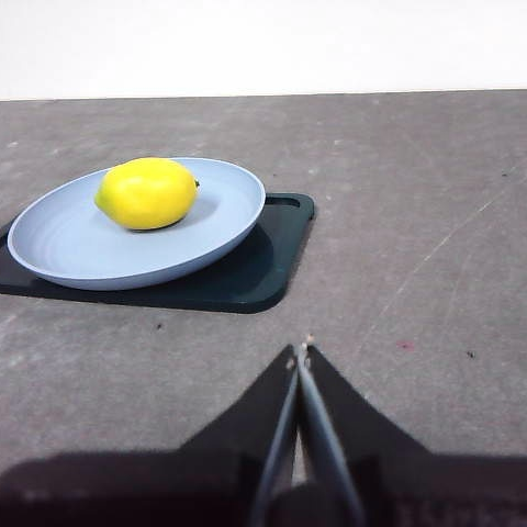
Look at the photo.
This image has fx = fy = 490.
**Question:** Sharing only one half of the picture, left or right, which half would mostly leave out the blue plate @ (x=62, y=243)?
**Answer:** right

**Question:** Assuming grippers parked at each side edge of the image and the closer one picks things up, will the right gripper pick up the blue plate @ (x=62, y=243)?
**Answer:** no

